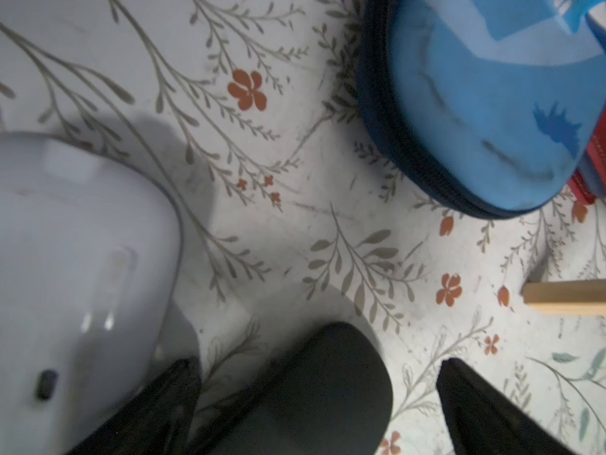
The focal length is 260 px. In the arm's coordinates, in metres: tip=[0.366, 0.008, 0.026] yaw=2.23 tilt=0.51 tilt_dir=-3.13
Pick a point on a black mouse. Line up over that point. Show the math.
Black mouse: pixel (306, 393)
Spot straight below the gripper: (303, 349)
Offset right in the image: about -0.004 m
Offset up in the image: about -0.004 m
Image right, in the arm's axes = (cos(yaw), sin(yaw)) = (cos(2.23), sin(2.23)) = (-0.612, 0.790)
Image up, in the arm's axes = (-sin(yaw), cos(yaw)) = (-0.790, -0.612)
Move = offset right * image right + offset up * image up = -0.004 * (-0.612, 0.790) + (-0.004) * (-0.790, -0.612) = (0.006, -0.001) m
Target = tip + move = (0.366, 0.008) + (0.006, -0.001) = (0.372, 0.007) m
Length of the move = sqrt(0.006^2 + (-0.001)^2) = 0.006 m
Lined up already (within 0.02 m)? 0.006 < 0.02, so yes
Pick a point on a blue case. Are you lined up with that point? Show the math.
Blue case: pixel (503, 98)
Spot straight below the gripper: (303, 349)
Offset right in the image: about 0.062 m
Offset up in the image: about 0.092 m
Image right, in the arm's axes = (cos(yaw), sin(yaw)) = (cos(2.23), sin(2.23)) = (-0.612, 0.790)
Image up, in the arm's axes = (-sin(yaw), cos(yaw)) = (-0.790, -0.612)
Move = offset right * image right + offset up * image up = 0.062 * (-0.612, 0.790) + 0.092 * (-0.790, -0.612) = (-0.111, -0.007) m
Target = tip + move = (0.366, 0.008) + (-0.111, -0.007) = (0.255, 0.001) m
Length of the move = sqrt((-0.111)^2 + (-0.007)^2) = 0.111 m
Lined up (within 0.02 m)? 0.111 >= 0.02, so no
